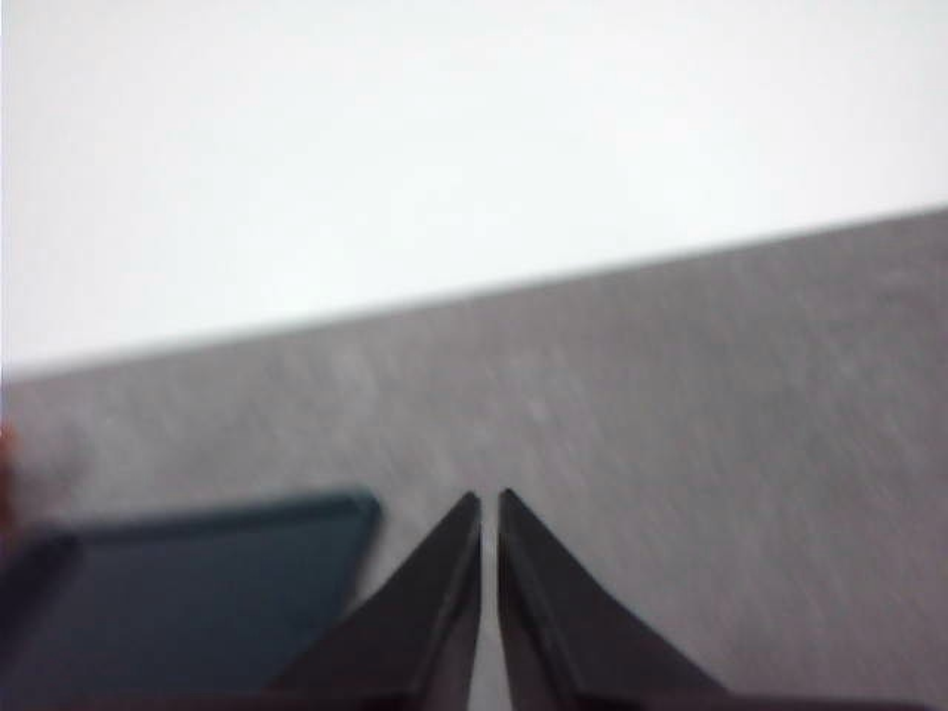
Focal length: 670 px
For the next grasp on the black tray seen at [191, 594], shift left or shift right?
left
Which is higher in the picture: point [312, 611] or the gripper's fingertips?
the gripper's fingertips
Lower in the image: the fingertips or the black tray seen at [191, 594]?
the black tray seen at [191, 594]
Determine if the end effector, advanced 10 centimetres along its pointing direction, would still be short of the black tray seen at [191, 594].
yes
